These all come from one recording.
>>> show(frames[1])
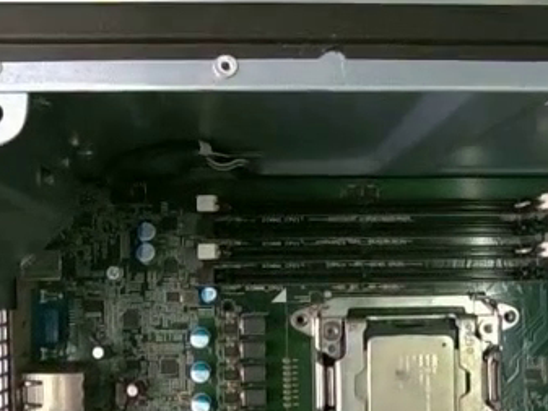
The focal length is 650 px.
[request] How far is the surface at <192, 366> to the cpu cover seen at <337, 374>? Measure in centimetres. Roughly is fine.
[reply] 6 centimetres
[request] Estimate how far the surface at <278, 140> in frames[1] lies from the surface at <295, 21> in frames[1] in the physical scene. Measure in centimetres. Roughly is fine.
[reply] 10 centimetres
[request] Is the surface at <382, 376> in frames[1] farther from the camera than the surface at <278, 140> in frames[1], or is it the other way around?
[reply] the surface at <382, 376> in frames[1]
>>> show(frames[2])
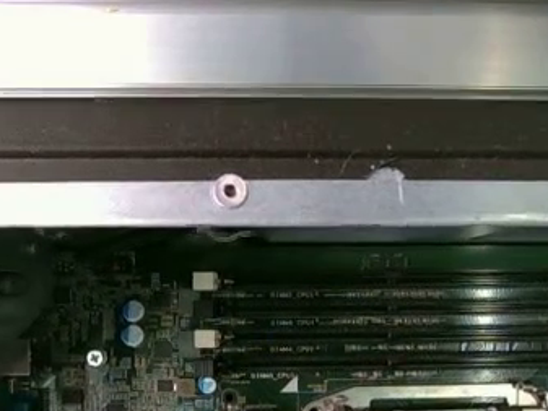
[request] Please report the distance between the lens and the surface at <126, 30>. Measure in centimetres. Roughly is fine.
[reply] 27 centimetres
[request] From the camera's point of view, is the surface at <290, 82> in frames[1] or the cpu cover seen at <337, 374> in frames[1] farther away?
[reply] the cpu cover seen at <337, 374> in frames[1]
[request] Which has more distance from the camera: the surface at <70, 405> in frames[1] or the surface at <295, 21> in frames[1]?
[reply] the surface at <70, 405> in frames[1]
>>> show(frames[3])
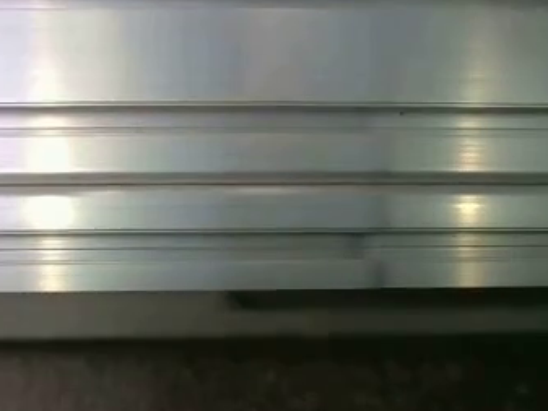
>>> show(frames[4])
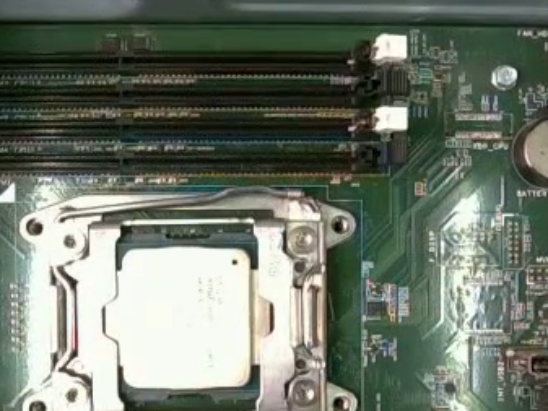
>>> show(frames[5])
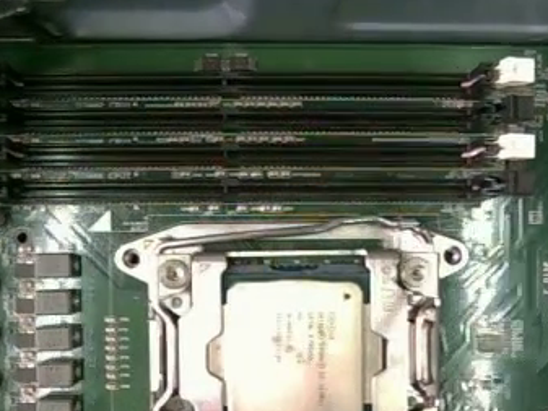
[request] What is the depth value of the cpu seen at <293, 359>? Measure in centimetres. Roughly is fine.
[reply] 18 centimetres
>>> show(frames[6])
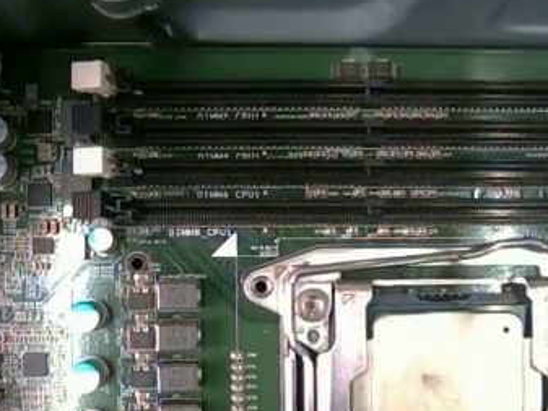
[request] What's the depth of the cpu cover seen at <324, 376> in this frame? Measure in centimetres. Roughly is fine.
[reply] 16 centimetres
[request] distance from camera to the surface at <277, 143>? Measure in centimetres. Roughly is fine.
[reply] 17 centimetres
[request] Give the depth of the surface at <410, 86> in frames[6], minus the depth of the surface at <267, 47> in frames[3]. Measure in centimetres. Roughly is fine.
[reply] -3 centimetres
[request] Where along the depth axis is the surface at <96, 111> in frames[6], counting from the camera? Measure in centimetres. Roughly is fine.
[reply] 15 centimetres
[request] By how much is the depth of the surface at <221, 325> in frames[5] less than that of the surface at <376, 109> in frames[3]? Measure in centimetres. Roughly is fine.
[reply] 3 centimetres
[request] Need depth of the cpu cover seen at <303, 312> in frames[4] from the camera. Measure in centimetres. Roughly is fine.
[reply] 19 centimetres
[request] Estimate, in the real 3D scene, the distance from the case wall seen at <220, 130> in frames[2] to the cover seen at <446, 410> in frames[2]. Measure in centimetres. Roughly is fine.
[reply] 18 centimetres
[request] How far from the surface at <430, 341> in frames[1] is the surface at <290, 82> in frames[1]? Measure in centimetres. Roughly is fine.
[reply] 17 centimetres
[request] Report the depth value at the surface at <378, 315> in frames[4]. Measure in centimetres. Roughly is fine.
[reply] 20 centimetres
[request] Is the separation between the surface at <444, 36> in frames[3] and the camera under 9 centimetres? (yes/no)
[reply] no
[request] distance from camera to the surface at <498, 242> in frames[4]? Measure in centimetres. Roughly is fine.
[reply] 21 centimetres
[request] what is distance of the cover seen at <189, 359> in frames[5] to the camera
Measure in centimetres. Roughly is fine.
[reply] 18 centimetres
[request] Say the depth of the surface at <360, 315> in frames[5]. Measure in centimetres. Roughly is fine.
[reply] 18 centimetres
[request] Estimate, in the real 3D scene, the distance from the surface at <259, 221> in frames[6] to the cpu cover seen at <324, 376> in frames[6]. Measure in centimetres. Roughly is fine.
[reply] 4 centimetres
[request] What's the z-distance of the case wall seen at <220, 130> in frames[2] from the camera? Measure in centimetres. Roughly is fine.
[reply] 9 centimetres
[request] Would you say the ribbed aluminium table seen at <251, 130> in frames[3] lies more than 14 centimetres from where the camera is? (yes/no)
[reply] yes
